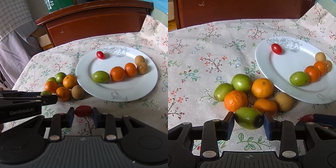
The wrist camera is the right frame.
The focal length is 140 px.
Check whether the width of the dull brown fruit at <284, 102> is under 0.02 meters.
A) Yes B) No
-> B) No
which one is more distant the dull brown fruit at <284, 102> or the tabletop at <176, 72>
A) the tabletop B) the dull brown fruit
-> A) the tabletop
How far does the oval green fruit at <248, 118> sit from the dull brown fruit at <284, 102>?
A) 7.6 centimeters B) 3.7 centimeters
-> A) 7.6 centimeters
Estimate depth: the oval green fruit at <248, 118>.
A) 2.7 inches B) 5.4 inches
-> B) 5.4 inches
